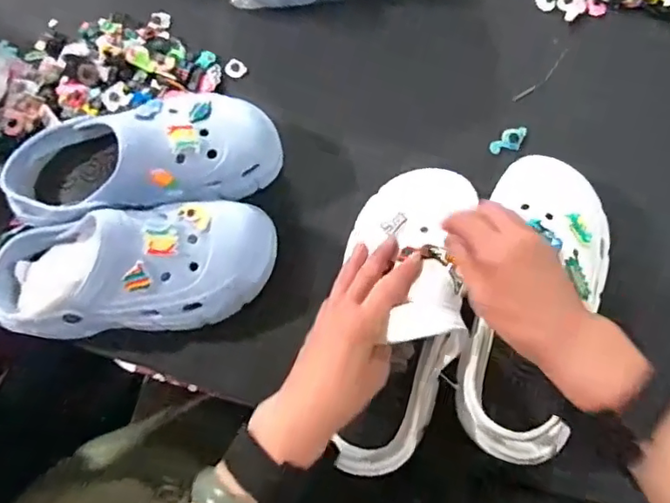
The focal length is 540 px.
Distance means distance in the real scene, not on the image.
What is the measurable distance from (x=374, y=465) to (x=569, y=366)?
0.19 m

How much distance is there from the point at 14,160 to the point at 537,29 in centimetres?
57.1

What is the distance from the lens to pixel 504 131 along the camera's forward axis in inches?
22.57

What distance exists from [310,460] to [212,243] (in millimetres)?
219

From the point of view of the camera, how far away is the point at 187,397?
826 mm

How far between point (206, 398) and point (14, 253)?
360 millimetres

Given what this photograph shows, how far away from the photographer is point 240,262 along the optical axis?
0.53 meters

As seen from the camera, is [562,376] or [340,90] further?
[340,90]

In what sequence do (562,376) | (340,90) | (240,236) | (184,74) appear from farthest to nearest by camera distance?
(340,90) → (184,74) → (240,236) → (562,376)

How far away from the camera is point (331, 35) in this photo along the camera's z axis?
0.73 m

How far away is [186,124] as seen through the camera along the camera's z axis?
0.53m

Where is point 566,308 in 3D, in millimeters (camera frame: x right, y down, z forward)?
(153, 36, 348)

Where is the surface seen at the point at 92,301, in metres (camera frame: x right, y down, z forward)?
(-0.209, 0.038, 0.522)

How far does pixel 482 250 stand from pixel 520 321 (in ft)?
0.17

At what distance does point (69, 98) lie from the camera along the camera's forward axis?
0.65m

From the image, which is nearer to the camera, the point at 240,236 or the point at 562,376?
the point at 562,376

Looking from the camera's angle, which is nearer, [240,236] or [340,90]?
[240,236]

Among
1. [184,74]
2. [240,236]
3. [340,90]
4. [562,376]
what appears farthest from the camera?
[340,90]

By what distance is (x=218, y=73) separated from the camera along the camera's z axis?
25.66 inches

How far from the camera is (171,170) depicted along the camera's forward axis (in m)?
0.53

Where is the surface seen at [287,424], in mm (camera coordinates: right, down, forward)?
(-29, 113, 393)

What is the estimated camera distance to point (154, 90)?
2.108ft

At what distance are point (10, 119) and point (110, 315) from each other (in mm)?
308
